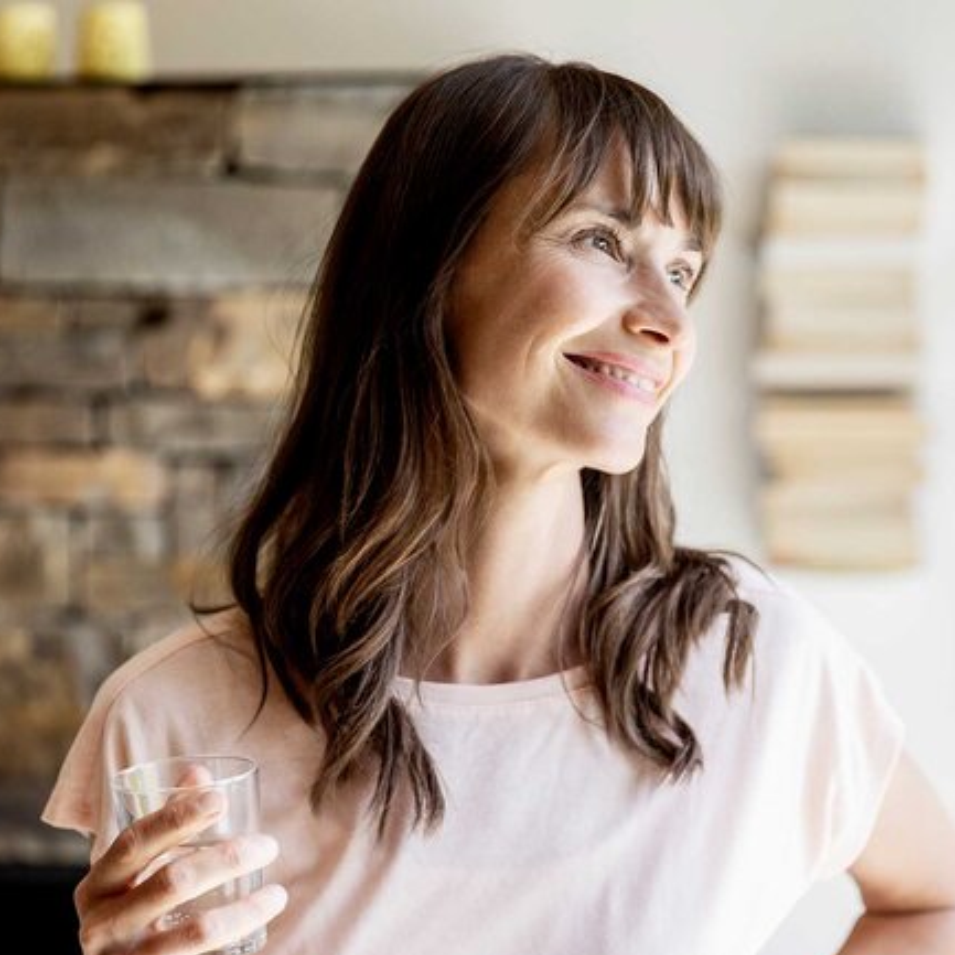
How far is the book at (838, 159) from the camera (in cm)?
291.4
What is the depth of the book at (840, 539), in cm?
296.7
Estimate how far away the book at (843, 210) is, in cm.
292.2
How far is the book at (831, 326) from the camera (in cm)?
294.7
